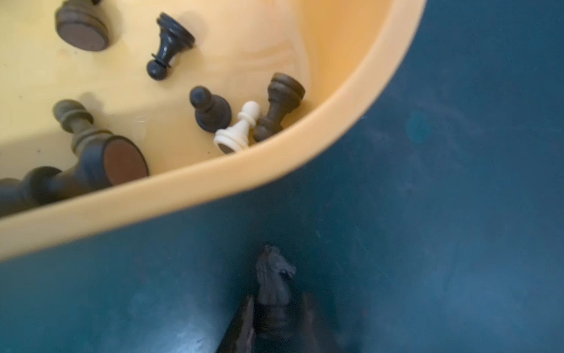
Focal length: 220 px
Going by depth from the camera, is the point at (471, 118) the nearer one relative to the dark knight seen at (275, 279)?
Options: No | Yes
No
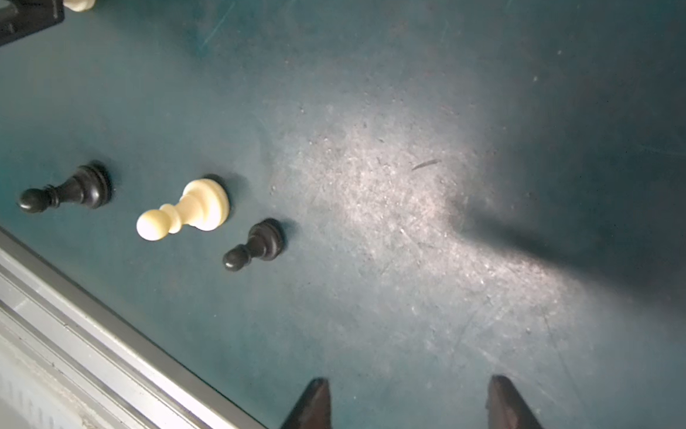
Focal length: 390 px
Going by depth from the camera, is the aluminium rail seen at (101, 322) the nearer one relative to the cream pawn seen at (186, 210)?
Options: Yes | No
No
